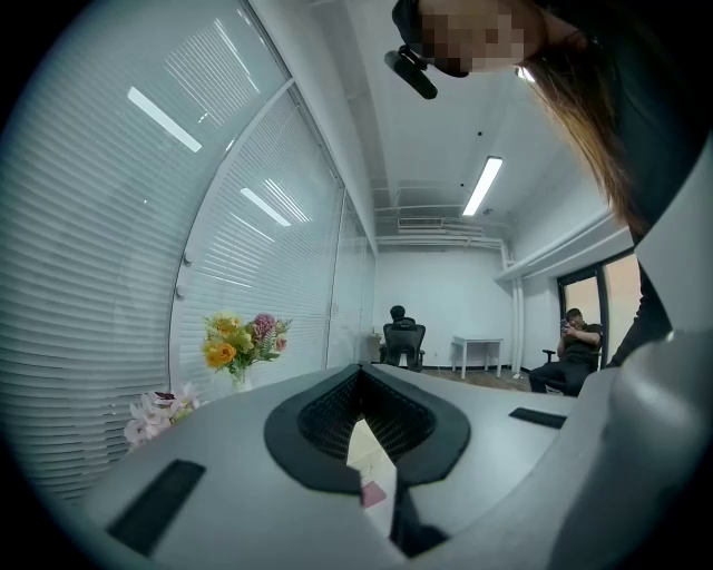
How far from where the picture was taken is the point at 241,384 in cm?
35.4

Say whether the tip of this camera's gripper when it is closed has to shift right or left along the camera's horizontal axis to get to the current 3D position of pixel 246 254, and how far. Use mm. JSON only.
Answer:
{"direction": "left", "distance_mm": 438}

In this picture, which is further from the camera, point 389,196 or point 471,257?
point 471,257

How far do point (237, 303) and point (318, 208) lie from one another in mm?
865

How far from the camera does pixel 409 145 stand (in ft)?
6.151

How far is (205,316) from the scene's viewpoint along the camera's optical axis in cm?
41.4

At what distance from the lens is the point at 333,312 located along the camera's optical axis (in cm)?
144.5

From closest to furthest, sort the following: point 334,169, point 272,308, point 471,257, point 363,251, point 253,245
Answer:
point 253,245
point 272,308
point 334,169
point 363,251
point 471,257

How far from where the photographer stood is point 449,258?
3.471m

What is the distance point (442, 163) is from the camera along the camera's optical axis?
81.85 inches

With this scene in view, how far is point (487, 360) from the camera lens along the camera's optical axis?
297.3cm

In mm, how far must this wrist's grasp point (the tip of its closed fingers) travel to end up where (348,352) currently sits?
1914

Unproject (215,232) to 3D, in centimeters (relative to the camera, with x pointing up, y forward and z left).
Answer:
(17.2, 43.7, 46.2)

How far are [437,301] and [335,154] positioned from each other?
10.570 ft

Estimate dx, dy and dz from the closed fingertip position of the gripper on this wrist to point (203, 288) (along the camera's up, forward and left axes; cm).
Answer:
(4.1, 29.8, 48.1)

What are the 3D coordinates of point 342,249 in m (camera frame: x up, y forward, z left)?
(0.347, 1.642, 0.153)

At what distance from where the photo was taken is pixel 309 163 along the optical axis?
956 millimetres

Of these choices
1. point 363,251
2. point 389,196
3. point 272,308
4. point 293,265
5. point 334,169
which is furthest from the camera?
point 389,196

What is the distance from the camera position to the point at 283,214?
77.5 centimetres

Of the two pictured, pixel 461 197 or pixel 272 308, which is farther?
pixel 461 197

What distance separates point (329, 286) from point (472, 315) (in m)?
3.361

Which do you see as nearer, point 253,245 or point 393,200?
point 253,245

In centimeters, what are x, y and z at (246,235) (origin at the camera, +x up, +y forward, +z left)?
(19.2, 57.0, 43.1)

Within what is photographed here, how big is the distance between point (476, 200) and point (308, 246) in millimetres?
2546

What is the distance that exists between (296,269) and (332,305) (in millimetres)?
570

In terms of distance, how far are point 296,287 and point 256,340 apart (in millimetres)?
562

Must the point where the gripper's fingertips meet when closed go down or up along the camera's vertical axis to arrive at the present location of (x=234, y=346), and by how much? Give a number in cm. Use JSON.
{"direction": "down", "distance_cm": 9.5}
